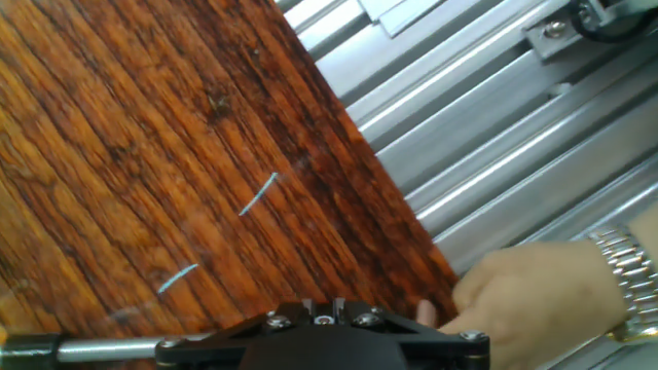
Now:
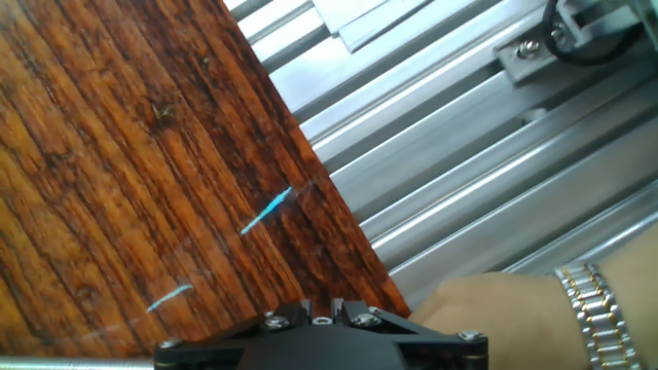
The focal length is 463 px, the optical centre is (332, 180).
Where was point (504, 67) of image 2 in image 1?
[532, 46]
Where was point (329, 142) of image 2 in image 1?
[374, 123]
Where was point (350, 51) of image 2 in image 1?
[390, 37]
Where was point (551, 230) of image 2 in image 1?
[579, 193]
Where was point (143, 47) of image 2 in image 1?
[196, 42]
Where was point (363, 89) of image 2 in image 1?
[404, 72]
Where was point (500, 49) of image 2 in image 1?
[528, 30]
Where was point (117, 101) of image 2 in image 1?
[175, 94]
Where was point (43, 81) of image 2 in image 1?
[102, 78]
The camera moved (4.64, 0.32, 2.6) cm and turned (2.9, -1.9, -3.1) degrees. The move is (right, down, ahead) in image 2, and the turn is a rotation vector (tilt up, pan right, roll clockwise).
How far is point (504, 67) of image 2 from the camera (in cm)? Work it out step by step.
Same point in image 1: (532, 46)
Lens distortion: small
With the camera's turn undone = (532, 46) rotated by (-2.9, 1.9, 3.1) degrees = (554, 81)
Shift in x = 554 - 504 = 50 px
Pixels from centre = 554 - 332 = 222 px
Depth = (focal length · move right - pixels from centre · move ahead) / shift = (463 · 4.64 - 222 · 2.6) / 50 = (2148.32 - 577.2) / 50 = 1571.12 / 50 = 31.4 cm
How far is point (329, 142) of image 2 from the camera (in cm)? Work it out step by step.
Same point in image 1: (374, 123)
Lens distortion: small
With the camera's turn undone = (374, 123) rotated by (-2.9, 1.9, 3.1) degrees = (392, 149)
Shift in x = 392 - 329 = 63 px
Pixels from centre = 392 - 332 = 60 px
Depth = (focal length · move right - pixels from centre · move ahead) / shift = (463 · 4.64 - 60 · 2.6) / 63 = (2148.32 - 156) / 63 = 1992.32 / 63 = 31.6 cm
